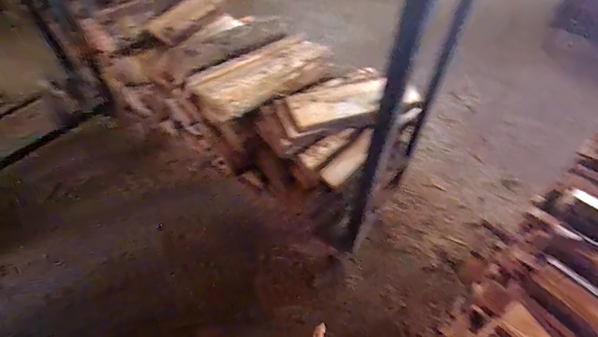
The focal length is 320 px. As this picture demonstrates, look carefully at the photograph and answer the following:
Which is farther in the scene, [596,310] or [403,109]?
[403,109]

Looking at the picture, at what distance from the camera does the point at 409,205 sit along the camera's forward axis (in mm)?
1556

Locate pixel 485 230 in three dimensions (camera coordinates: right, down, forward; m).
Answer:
(0.876, 0.291, 1.508)

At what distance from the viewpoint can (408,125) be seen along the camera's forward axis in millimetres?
1168

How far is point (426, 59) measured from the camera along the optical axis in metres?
0.934

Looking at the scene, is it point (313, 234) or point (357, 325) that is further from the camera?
point (357, 325)

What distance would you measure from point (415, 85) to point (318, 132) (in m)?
0.336

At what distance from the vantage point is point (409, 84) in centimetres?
96.5

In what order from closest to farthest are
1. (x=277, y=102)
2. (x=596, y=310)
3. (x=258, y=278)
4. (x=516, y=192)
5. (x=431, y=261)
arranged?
(x=596, y=310) → (x=277, y=102) → (x=258, y=278) → (x=431, y=261) → (x=516, y=192)

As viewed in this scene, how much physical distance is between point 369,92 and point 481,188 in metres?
0.949

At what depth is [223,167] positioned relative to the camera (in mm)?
1378

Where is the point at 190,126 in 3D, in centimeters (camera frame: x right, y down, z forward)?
(-49.5, -19.3, 147.0)

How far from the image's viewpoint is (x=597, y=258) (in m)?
0.734

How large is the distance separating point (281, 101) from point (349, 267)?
28.42 inches

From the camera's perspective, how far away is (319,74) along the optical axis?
116.7 cm

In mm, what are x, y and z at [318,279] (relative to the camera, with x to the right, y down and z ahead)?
(81, 458, 1333)

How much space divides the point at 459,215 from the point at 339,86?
3.086 ft

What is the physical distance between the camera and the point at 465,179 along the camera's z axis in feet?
5.529

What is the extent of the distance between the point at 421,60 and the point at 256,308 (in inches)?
41.25

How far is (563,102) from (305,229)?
1.955 metres

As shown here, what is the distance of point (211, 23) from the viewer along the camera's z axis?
129.5 cm

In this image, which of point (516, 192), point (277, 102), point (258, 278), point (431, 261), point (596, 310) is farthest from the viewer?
point (516, 192)

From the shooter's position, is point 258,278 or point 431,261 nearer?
point 258,278
